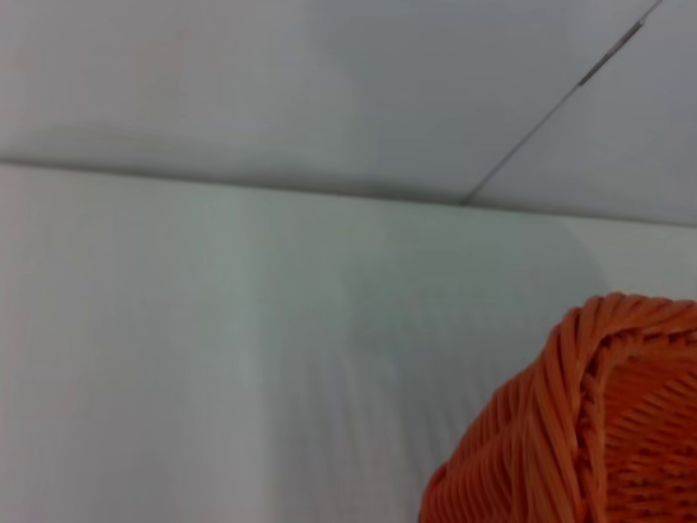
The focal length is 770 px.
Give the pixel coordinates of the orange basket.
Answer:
(604, 468)

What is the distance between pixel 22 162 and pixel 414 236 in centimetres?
19.4

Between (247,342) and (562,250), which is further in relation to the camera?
(562,250)

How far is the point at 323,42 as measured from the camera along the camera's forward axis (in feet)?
0.980

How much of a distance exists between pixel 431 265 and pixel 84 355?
0.603ft

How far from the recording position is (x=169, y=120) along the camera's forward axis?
1.103 feet

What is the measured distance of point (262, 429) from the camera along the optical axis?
12.52 inches

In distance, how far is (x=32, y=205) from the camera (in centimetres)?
32.5

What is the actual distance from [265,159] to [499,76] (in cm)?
11.6

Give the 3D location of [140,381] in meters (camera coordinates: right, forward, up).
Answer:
(-0.082, 0.306, -0.047)

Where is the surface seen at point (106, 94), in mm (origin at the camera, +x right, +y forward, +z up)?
(-98, 315, 68)

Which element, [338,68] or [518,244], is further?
[518,244]

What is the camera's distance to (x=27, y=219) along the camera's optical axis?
32.1cm

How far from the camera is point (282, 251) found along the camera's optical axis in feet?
1.204

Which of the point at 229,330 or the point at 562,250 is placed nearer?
the point at 229,330

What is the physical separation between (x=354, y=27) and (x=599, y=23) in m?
0.096

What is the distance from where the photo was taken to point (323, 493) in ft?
1.038

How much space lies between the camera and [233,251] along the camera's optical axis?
35.5cm
